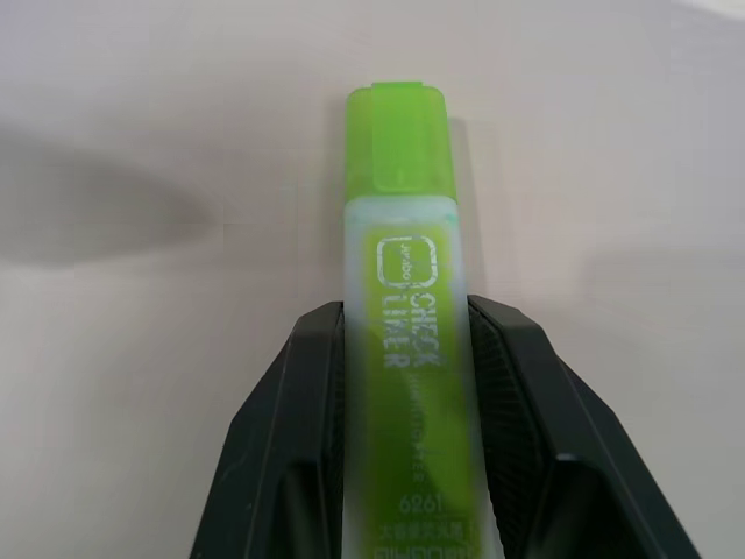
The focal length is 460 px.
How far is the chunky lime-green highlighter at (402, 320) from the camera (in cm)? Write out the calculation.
Real span ~ 2.3 cm
Endpoints: (346, 320), (468, 320)
Span in the image = 468 - 346 = 122 px
Depth = focal length * real span / span in the image = 460 * 2.3 / 122 = 8.7 cm
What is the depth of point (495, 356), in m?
0.073
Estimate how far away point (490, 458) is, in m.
0.073
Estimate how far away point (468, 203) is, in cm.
12.4
